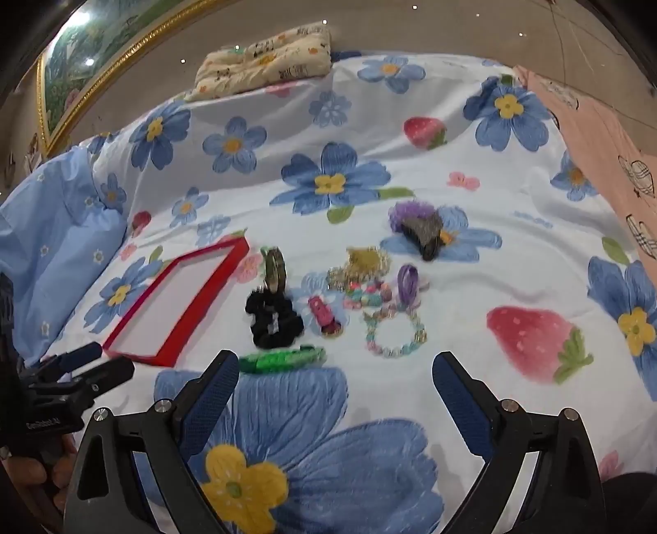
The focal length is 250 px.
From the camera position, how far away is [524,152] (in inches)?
15.44

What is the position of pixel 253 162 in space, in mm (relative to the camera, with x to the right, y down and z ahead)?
(-208, -312, 585)

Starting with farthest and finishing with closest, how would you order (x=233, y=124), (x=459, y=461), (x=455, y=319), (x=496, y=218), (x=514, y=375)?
(x=233, y=124) > (x=496, y=218) > (x=455, y=319) > (x=514, y=375) > (x=459, y=461)

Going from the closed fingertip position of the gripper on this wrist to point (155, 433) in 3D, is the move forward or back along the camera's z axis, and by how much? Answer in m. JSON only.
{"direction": "back", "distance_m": 0.077}

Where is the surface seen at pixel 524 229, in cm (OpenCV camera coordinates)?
(31.2, -8.6, 32.1)

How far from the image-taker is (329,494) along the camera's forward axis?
130 mm

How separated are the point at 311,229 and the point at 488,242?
31.1cm

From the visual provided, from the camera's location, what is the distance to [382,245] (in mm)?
376

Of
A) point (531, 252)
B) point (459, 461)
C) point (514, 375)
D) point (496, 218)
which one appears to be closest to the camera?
point (459, 461)

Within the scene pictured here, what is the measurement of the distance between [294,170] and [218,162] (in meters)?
0.213

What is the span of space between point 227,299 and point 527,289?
1.336ft

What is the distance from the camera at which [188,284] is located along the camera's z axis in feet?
1.395

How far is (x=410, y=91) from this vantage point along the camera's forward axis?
0.492 m

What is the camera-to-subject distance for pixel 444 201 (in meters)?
0.448

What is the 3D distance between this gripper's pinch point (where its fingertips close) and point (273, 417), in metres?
0.097

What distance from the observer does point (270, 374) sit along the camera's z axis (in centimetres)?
20.7

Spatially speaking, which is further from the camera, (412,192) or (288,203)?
(288,203)

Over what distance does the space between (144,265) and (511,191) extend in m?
0.953

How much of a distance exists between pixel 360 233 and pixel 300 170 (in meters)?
0.298

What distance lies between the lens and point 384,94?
50.6 cm

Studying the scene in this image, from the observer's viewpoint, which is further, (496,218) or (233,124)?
(233,124)

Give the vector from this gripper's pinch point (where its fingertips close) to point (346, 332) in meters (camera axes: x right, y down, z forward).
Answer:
(0.012, 0.017, 0.130)

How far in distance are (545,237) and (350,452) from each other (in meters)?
0.402

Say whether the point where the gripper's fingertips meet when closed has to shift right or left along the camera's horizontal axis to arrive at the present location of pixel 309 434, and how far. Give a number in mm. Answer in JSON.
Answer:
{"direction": "left", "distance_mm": 19}

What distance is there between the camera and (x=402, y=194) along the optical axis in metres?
0.494

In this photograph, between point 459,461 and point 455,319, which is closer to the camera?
point 459,461

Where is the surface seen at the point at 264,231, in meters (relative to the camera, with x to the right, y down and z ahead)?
(-0.145, -0.105, 0.508)
